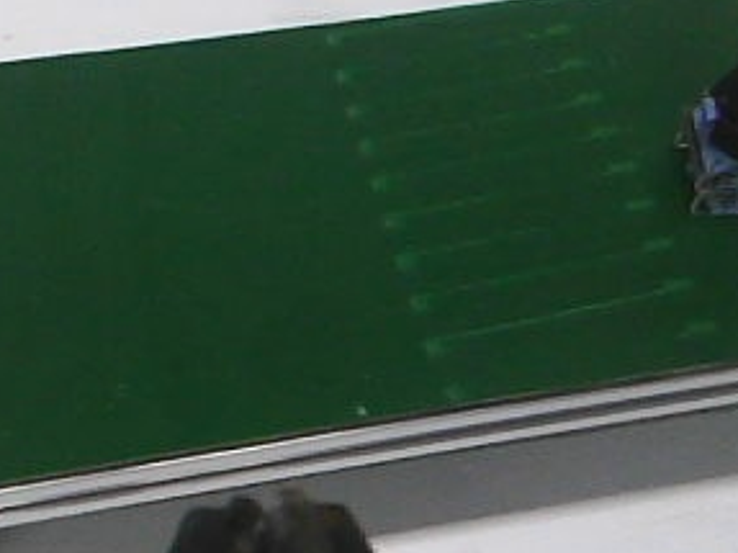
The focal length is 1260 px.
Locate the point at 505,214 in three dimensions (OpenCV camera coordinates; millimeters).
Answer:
(40, -18, 374)

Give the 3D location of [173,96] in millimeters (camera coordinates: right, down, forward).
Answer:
(-61, -56, 392)

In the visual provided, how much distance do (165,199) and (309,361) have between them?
2.73 inches

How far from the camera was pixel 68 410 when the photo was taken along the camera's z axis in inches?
12.74

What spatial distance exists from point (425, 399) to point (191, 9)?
243 millimetres

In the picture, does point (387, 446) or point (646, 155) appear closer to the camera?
point (387, 446)

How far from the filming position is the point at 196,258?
35.6 centimetres

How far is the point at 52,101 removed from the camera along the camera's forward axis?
1.267 feet

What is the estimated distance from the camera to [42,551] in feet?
1.228

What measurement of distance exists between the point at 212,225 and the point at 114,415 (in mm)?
68

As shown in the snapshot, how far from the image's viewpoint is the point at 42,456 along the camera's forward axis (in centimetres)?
31.5

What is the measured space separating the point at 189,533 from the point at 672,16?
14.01 inches

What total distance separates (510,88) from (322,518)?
0.310 meters

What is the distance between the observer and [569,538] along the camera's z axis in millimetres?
393

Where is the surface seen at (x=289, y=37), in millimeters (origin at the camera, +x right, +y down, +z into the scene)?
(-26, -78, 410)

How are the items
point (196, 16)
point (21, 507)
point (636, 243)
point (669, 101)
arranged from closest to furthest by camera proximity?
1. point (21, 507)
2. point (636, 243)
3. point (669, 101)
4. point (196, 16)

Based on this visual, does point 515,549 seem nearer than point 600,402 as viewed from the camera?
No

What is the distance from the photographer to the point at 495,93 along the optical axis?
0.402 metres

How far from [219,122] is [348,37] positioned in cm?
5.6

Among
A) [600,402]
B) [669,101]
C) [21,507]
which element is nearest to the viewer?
[21,507]

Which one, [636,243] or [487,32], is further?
[487,32]

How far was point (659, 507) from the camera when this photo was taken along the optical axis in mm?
402

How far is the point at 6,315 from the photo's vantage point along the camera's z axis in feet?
1.113
